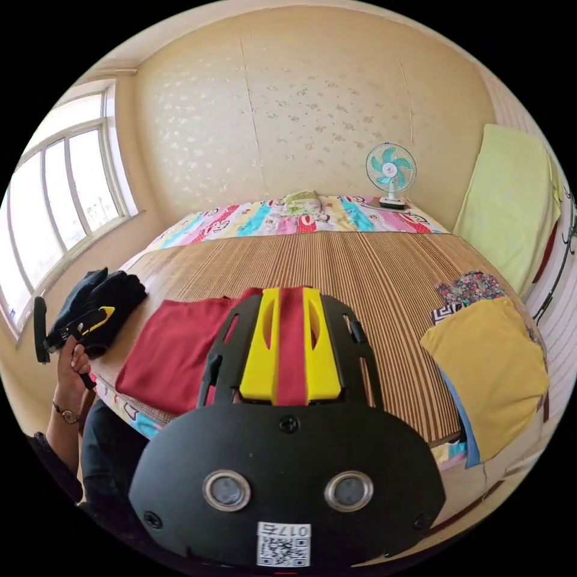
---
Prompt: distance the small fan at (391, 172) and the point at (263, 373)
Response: Looks like 1330 mm.

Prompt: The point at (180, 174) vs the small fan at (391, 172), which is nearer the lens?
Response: It's the small fan at (391, 172).

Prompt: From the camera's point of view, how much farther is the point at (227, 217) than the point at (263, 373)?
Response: Around 1061 mm deeper.

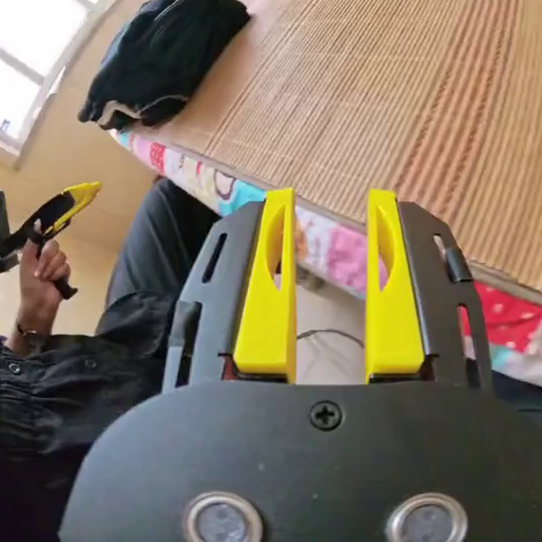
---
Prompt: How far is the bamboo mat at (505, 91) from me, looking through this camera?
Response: The bamboo mat at (505, 91) sits about 176 mm away.

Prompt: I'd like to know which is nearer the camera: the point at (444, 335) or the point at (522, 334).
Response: The point at (444, 335) is closer.

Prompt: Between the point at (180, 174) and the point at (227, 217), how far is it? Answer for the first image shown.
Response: About 830 mm apart.

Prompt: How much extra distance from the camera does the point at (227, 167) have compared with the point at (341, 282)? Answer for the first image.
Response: The gap is 699 mm.

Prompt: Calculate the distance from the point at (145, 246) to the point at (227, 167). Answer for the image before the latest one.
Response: About 1130 mm apart.

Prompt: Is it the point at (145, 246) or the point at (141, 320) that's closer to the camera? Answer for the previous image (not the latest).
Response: The point at (141, 320) is closer.

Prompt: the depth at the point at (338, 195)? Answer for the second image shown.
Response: The point at (338, 195) sits about 284 mm away.

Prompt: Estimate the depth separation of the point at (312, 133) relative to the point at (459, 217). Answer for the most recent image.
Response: Looks like 113 mm.

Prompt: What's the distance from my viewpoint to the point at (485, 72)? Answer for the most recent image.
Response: Close to 188 mm.

